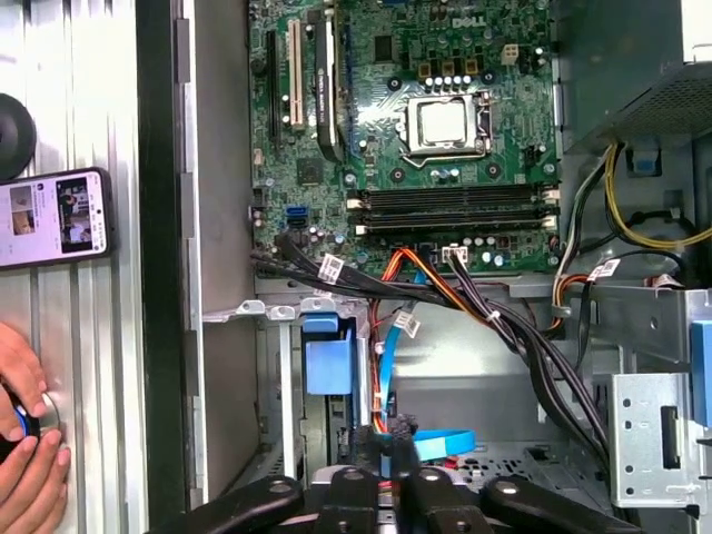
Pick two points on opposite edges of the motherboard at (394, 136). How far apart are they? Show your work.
Physical size ≈ 24.2 cm
Edge pixels: (251, 137), (554, 135)
Size in pixels = √((554 − 251)² + (137 − 135)²) = 303 px
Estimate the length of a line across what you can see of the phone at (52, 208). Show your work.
Physical size ≈ 7.8 cm
Edge pixels: (49, 174), (59, 262)
Size in pixels = √((59 − 49)² + (262 − 174)²) = 89 px
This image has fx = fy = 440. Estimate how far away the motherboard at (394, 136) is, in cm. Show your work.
Depth = focal length × physical size ÷ size in pixels = 440 × 24.2 ÷ 303 = 35.1 cm
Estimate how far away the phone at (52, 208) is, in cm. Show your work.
Depth = focal length × physical size ÷ size in pixels = 440 × 7.8 ÷ 89 = 38.6 cm
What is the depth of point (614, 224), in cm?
31.2
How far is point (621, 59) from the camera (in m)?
0.26
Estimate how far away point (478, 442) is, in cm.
36.2
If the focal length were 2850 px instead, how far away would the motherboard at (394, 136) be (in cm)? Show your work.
Depth = focal length × physical size ÷ size in pixels = 2850 × 24.2 ÷ 303 = 227.6 cm
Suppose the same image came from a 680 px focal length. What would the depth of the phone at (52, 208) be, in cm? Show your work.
Depth = focal length × physical size ÷ size in pixels = 680 × 7.8 ÷ 89 = 59.6 cm
